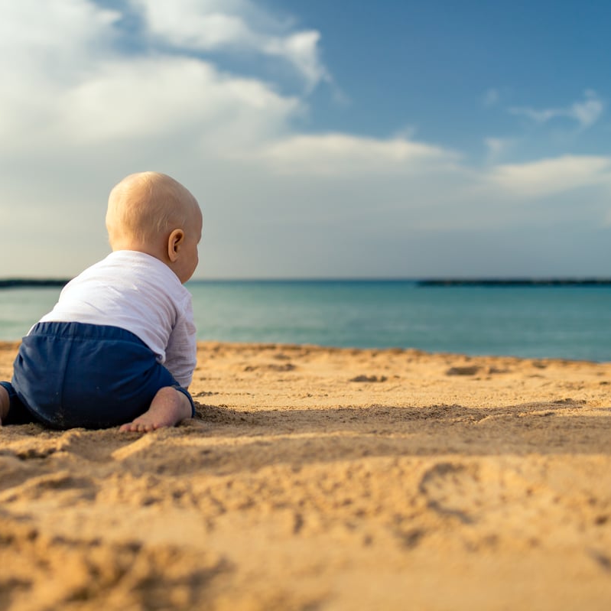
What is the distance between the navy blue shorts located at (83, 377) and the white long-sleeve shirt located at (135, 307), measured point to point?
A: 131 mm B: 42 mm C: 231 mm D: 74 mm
A

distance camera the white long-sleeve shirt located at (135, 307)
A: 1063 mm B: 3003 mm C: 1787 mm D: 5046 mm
A

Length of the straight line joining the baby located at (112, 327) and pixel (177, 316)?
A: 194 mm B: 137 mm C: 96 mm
B

